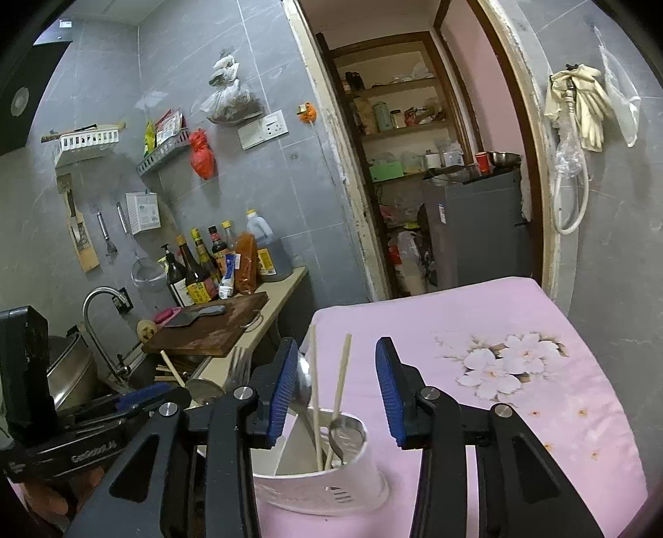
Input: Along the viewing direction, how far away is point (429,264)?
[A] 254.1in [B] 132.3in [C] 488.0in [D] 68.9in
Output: D
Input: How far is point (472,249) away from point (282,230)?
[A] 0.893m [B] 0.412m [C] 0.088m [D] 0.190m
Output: A
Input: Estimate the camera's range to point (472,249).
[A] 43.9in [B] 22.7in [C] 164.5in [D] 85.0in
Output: A
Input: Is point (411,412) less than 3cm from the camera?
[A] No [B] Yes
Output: A
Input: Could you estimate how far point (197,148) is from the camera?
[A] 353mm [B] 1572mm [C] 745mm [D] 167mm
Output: C
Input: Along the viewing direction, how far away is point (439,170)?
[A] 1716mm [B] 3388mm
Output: A
